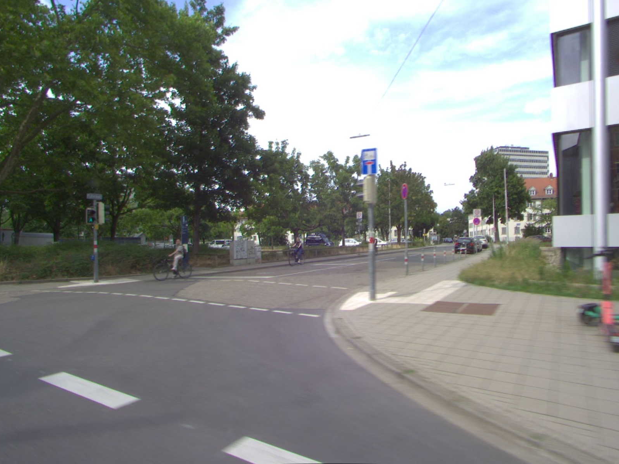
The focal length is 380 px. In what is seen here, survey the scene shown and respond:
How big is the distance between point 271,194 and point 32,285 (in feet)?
55.2

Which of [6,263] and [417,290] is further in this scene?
[6,263]

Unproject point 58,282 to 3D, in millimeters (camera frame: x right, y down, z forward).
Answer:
(-10162, 1966, 15941)

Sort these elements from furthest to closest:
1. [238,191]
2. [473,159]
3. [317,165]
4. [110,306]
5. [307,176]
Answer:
[473,159] > [317,165] > [307,176] > [238,191] > [110,306]

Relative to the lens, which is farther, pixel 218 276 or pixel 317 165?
pixel 317 165

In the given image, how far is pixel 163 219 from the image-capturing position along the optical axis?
41.0 meters

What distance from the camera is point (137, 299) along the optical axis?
10181mm

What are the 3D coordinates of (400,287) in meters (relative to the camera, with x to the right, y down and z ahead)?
(2.83, 1.64, 11.60)

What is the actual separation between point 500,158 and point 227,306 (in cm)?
7735

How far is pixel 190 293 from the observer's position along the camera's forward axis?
433 inches

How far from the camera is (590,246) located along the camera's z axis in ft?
45.2

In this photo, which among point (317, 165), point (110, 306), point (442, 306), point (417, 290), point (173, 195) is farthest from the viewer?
point (317, 165)

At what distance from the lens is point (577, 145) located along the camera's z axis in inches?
642

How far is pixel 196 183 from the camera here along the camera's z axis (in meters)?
22.8

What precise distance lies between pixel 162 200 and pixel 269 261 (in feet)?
27.1

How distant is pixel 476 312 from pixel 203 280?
11018 millimetres

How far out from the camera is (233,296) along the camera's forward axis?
415 inches

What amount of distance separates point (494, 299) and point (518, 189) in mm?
73600

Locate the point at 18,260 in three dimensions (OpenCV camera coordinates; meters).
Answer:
(-12.33, 1.15, 16.78)

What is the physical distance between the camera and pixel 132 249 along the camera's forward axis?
19.6 metres

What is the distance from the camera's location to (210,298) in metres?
10.3

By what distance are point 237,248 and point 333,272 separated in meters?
8.23

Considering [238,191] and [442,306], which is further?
[238,191]
